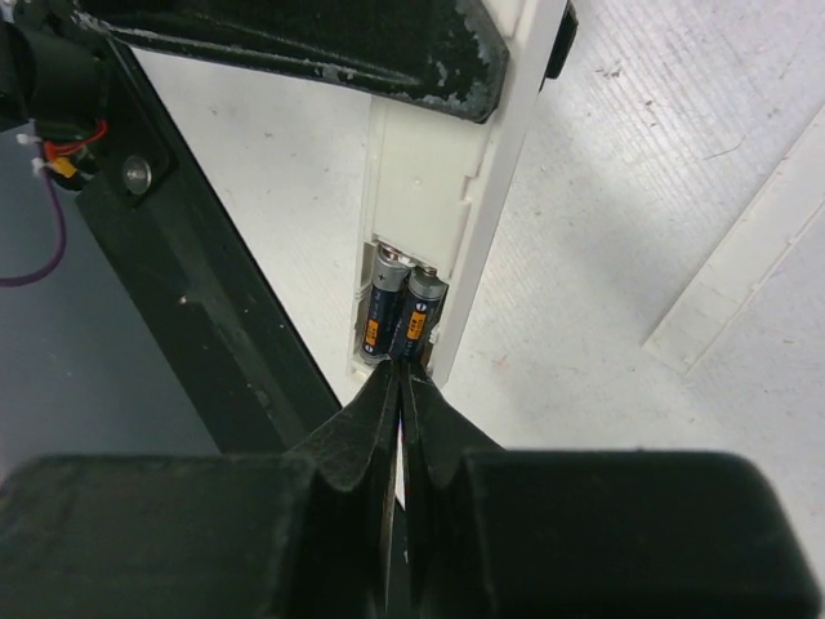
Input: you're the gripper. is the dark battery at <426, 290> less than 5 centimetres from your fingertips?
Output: Yes.
